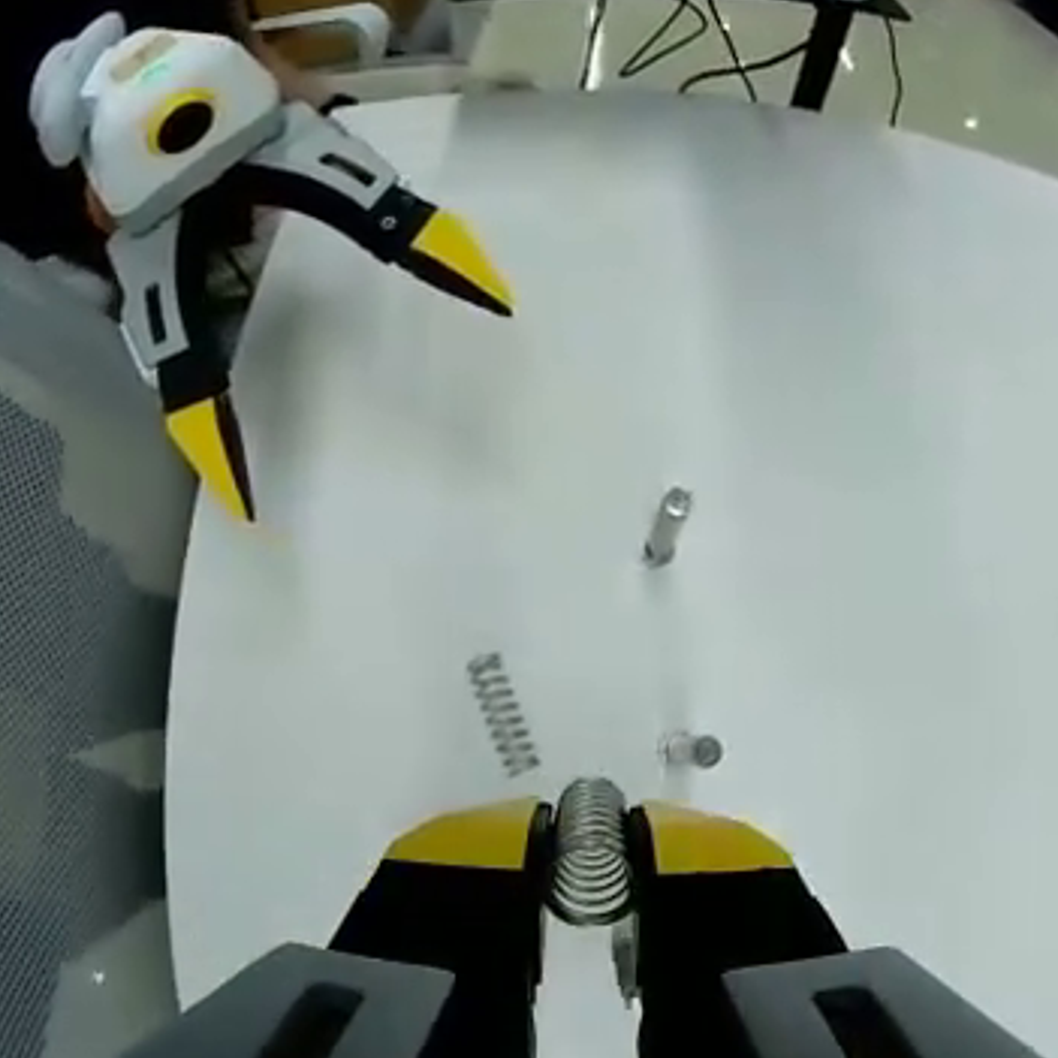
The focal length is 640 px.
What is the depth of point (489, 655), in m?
0.27
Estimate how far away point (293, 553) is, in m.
0.29
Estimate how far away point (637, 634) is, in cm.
27.6
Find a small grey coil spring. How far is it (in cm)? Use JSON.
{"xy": [495, 694], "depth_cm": 26.5}
